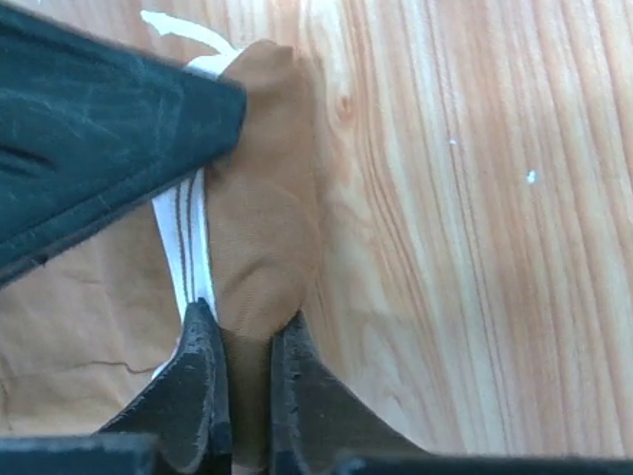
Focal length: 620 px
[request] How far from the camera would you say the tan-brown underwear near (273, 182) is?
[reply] 12.5 cm.
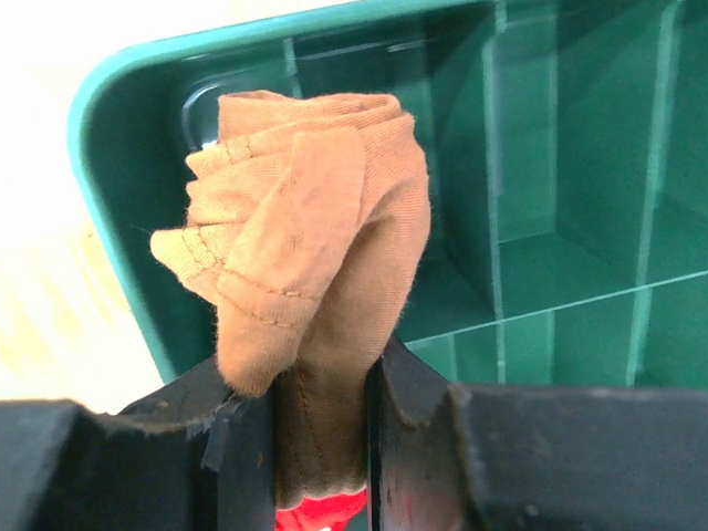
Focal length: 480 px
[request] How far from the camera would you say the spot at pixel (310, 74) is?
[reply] 20.0 cm.
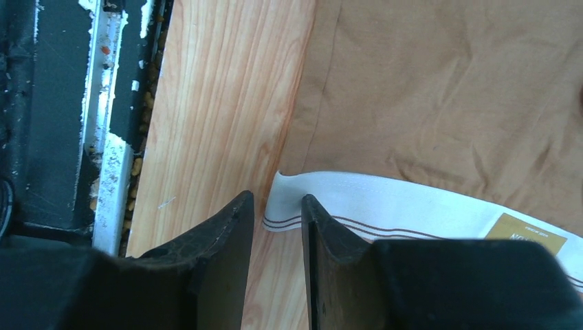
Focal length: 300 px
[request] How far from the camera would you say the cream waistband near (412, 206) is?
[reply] 16.8 cm.
